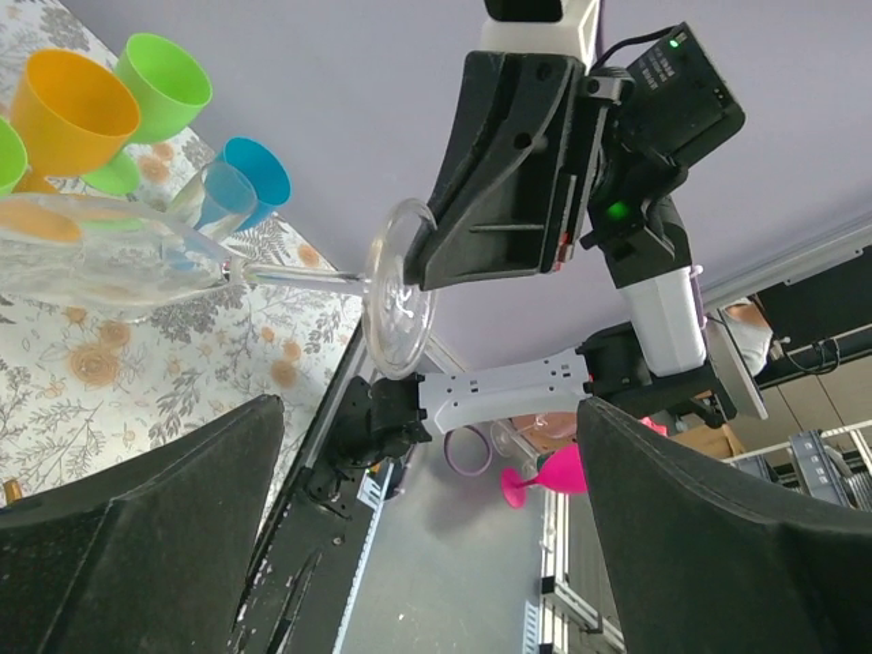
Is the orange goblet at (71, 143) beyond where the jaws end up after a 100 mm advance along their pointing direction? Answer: Yes
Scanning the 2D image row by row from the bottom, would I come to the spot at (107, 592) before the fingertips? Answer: Yes
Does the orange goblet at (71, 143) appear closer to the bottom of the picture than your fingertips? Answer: No
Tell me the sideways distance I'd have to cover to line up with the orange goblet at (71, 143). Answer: 29.8 cm left
